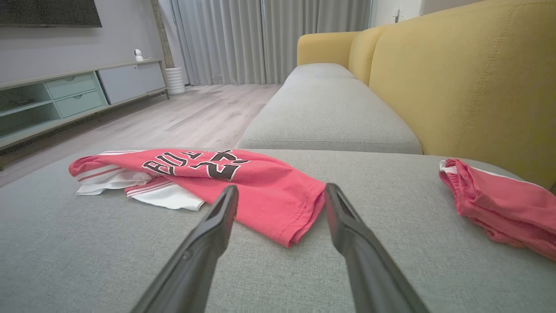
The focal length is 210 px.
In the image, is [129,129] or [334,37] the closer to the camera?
[129,129]

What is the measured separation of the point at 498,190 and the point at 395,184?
0.124 meters

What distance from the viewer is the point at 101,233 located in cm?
27.7

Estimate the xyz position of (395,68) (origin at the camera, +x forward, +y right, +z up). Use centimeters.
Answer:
(93.5, 52.1, 46.5)

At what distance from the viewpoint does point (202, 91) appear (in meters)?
3.339

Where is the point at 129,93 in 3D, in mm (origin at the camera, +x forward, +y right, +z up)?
(2300, -1633, 882)

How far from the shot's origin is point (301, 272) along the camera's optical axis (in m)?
0.219

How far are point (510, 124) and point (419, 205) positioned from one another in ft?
1.291

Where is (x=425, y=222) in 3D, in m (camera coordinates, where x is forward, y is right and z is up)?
(0.268, 0.186, -0.062)

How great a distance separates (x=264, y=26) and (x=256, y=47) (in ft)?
1.048

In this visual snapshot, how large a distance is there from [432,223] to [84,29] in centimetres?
325.2

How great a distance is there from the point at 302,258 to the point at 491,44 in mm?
589

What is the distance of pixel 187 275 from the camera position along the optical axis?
0.206 feet

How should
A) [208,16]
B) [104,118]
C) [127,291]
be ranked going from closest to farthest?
[127,291], [104,118], [208,16]

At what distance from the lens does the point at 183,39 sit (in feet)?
11.711

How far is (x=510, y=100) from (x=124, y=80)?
2.906m

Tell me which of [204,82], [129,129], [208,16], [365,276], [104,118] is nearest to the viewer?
[365,276]

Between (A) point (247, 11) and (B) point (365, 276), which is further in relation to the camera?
(A) point (247, 11)

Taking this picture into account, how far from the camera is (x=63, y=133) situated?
6.308ft

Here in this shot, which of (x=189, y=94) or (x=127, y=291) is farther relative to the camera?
(x=189, y=94)

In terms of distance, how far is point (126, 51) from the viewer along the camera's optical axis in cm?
259.9

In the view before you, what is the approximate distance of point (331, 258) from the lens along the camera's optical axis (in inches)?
9.08

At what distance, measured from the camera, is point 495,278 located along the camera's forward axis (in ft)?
0.667
